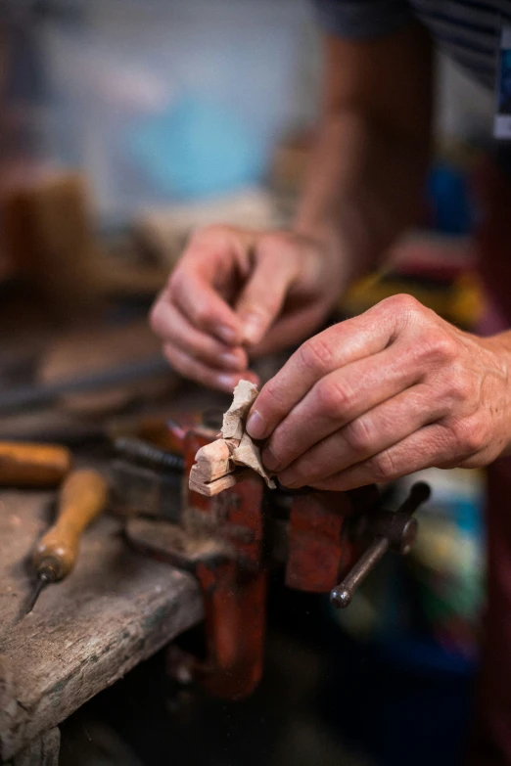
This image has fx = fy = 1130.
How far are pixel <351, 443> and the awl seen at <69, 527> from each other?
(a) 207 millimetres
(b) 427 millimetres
a
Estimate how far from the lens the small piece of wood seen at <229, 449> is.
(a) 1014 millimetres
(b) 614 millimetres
b
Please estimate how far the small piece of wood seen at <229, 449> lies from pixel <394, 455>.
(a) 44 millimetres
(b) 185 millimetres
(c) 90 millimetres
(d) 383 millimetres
c
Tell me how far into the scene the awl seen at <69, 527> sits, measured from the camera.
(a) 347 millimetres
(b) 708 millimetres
b
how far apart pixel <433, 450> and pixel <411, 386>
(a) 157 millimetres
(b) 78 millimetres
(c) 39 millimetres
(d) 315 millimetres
c
